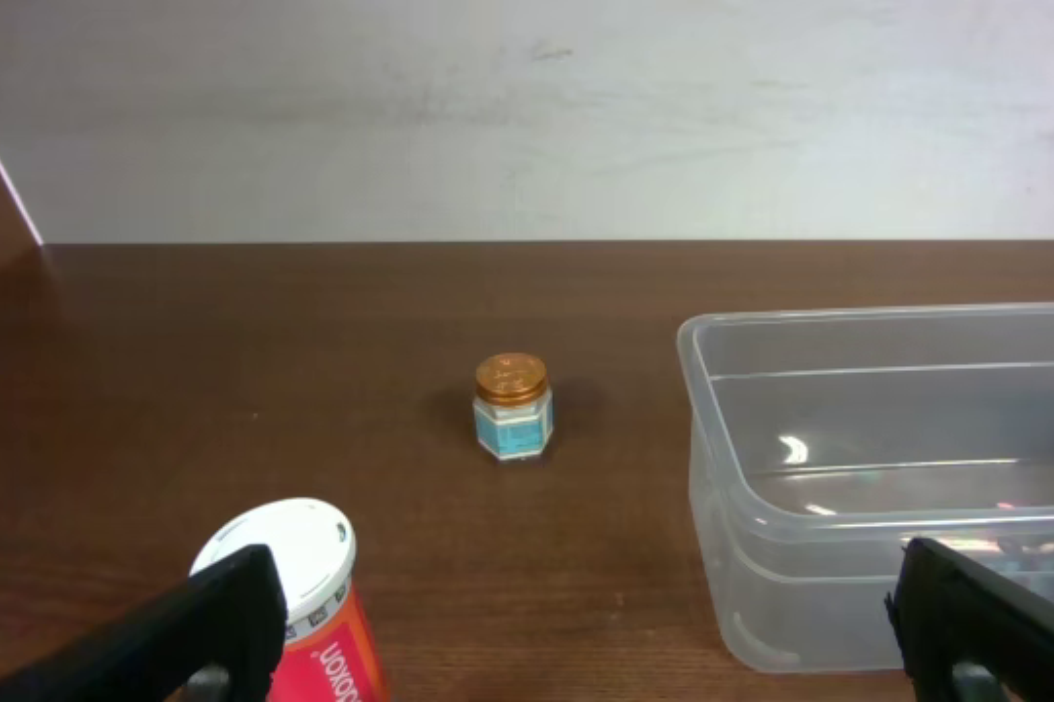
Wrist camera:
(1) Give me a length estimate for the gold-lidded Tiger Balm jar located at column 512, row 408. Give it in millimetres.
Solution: 59 mm
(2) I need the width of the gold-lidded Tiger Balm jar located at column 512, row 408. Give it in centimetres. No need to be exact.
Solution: 4 cm
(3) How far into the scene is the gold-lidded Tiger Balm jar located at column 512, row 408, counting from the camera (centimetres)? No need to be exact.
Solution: 34 cm
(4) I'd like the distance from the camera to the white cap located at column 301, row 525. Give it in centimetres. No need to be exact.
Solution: 16 cm
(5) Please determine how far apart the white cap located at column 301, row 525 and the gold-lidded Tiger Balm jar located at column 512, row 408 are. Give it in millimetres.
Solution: 181 mm
